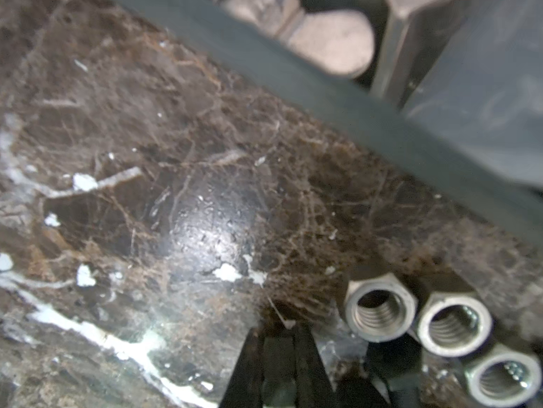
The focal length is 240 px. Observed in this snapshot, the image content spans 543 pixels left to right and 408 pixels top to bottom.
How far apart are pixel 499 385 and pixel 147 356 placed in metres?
0.145

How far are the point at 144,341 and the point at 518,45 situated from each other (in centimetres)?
17.0

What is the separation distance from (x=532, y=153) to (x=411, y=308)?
60 millimetres

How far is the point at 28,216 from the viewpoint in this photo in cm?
10.1

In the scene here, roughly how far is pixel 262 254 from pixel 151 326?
2.45 inches

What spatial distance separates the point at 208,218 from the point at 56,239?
0.221 feet

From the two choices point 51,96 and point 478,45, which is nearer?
point 478,45

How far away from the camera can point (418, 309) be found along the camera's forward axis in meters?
0.079

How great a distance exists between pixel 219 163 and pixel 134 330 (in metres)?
0.083

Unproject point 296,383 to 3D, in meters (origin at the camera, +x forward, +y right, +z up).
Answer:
(0.073, 0.008, -0.052)

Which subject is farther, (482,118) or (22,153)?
(22,153)

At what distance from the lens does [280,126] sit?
80 millimetres

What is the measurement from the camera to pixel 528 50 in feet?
0.213

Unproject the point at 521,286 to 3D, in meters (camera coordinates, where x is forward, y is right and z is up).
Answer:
(0.083, 0.092, -0.028)

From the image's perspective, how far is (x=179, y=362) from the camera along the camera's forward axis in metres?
0.111

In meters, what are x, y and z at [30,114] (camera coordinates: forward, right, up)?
(0.090, -0.088, 0.031)

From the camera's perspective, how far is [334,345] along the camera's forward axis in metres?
0.099

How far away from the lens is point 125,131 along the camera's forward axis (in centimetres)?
8.7

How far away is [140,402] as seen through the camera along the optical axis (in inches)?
4.76

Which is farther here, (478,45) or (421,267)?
(421,267)

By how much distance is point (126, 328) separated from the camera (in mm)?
110
